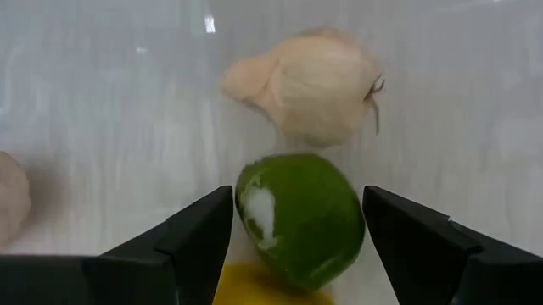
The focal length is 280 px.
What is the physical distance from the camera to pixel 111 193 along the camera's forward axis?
13.7 cm

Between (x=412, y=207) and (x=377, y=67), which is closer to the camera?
(x=412, y=207)

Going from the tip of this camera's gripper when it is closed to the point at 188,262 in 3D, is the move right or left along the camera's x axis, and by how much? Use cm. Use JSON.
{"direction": "left", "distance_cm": 3.1}

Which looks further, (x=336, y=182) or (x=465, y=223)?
(x=465, y=223)

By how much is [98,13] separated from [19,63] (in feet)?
0.16

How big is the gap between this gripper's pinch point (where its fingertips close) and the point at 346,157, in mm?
42

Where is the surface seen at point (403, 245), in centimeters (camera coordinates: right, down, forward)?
(3.8, 2.6, 7.9)

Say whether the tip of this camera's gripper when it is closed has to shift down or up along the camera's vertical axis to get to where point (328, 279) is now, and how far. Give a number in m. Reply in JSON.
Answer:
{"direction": "down", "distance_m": 0.028}

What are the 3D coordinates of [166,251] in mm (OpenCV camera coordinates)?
(-23, 21, 59)

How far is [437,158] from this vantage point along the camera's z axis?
13.6cm

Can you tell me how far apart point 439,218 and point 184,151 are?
4.40 inches

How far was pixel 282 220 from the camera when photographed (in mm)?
98

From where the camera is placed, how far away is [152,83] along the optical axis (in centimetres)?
14.0

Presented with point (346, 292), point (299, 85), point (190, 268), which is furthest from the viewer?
point (346, 292)

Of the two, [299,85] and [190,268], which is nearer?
[190,268]

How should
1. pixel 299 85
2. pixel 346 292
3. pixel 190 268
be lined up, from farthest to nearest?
1. pixel 346 292
2. pixel 299 85
3. pixel 190 268

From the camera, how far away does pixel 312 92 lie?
0.10 m

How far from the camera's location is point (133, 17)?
143 millimetres

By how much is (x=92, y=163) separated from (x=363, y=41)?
0.498 ft

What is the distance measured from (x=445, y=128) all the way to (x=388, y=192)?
0.07 m

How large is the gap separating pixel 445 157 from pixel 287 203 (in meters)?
0.09

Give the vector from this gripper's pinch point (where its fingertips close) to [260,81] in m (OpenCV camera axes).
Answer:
(-0.016, -0.050, 0.006)

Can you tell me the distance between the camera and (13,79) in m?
0.14

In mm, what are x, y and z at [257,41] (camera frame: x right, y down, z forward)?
(-8, -58, 141)

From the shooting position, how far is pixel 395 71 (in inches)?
5.49

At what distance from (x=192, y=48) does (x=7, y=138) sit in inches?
4.14

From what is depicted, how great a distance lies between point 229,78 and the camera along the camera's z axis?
5.15 inches
